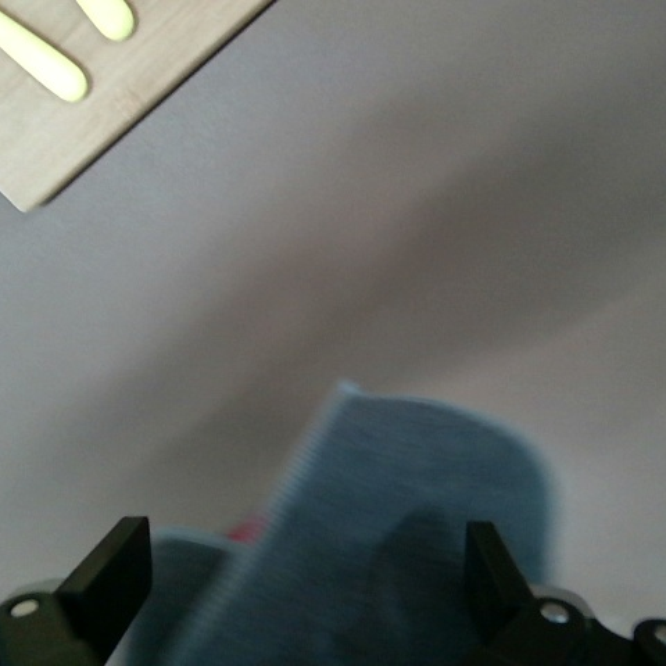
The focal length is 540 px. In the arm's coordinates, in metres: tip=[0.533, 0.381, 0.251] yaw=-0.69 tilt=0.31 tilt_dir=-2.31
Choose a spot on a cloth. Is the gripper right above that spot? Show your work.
Cloth: pixel (348, 579)
Where the gripper would land: (312, 530)
Gap right in the picture ~ 0.010 m
Gap up in the picture ~ -0.006 m
Picture right, in the arm's axes = (cos(yaw), sin(yaw)) = (cos(-0.69), sin(-0.69)) = (0.771, -0.637)
Picture up, in the arm's axes = (-sin(yaw), cos(yaw)) = (0.637, 0.771)
Move = gap right * picture right + gap up * picture up = 0.010 * (0.771, -0.637) + (-0.006) * (0.637, 0.771) = (0.004, -0.011) m
Goal = tip + move = (0.533, 0.381) + (0.004, -0.011) = (0.537, 0.370) m
Distance to move = sqrt(0.004**2 + (-0.011)**2) = 0.012 m
Lined up (within 0.02 m)? 0.012 < 0.02, so yes
